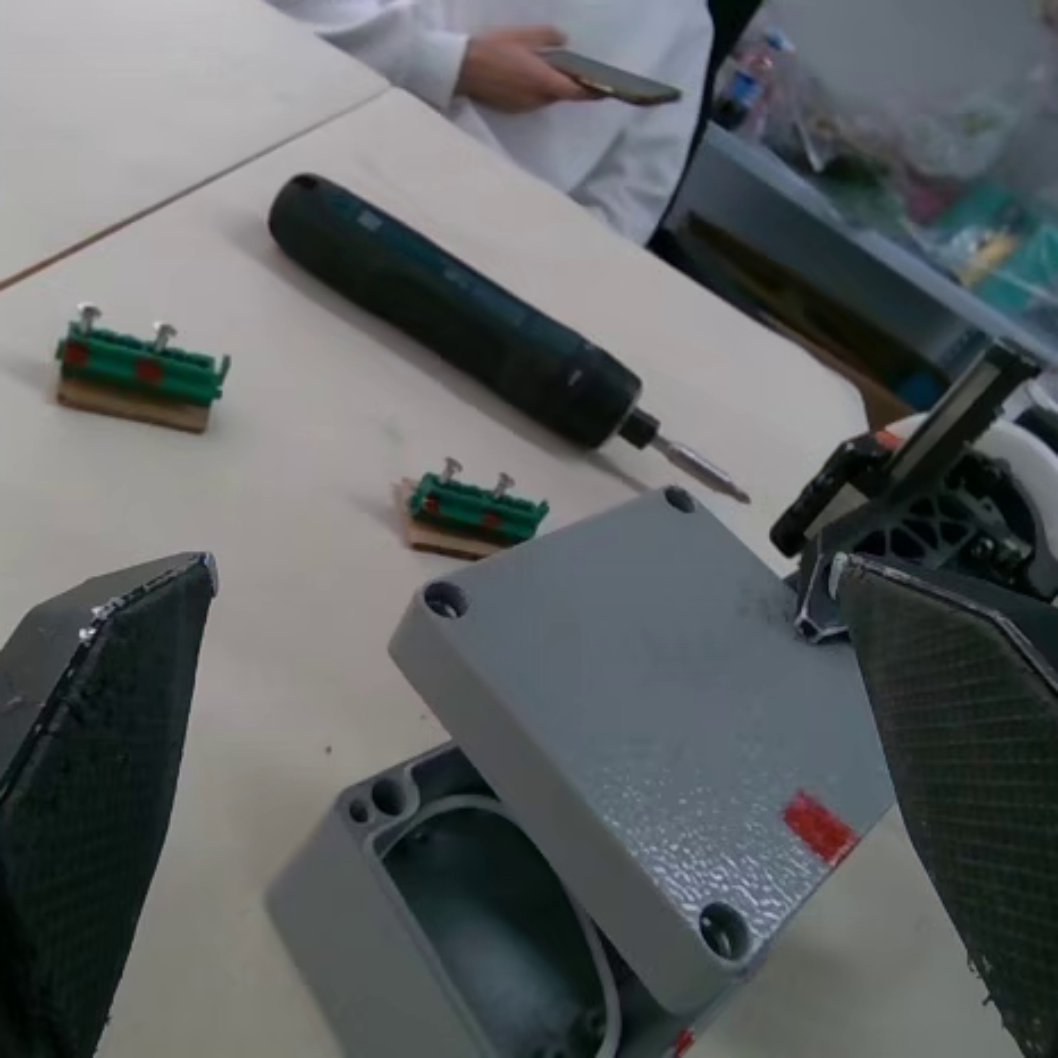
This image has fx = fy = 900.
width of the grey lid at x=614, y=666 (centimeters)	6.9
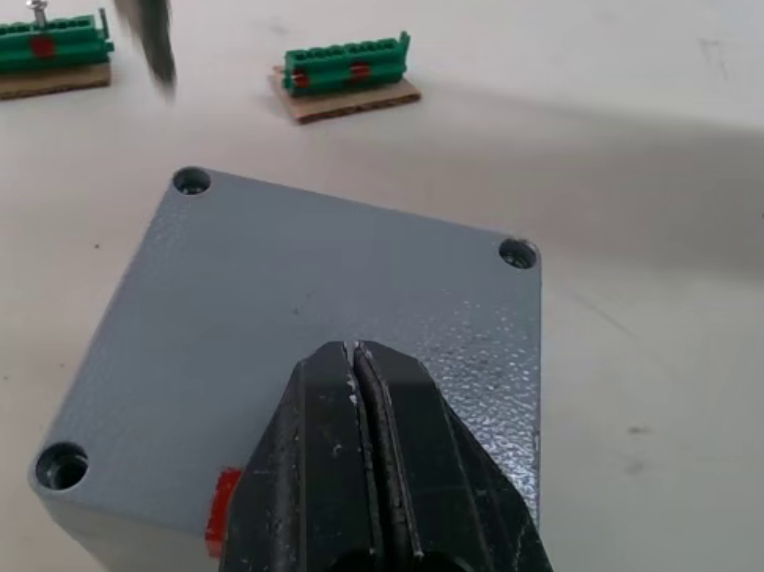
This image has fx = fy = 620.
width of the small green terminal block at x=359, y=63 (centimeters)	1.5
